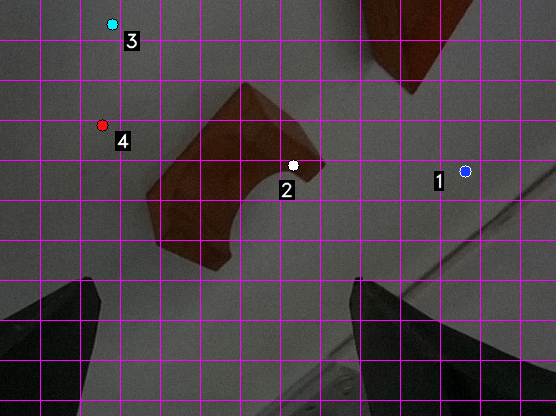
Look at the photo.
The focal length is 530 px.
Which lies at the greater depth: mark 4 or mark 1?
Mark 1

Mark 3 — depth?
16 centimetres

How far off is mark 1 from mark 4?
16 centimetres

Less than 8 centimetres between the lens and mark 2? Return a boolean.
False

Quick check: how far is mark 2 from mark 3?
7 centimetres

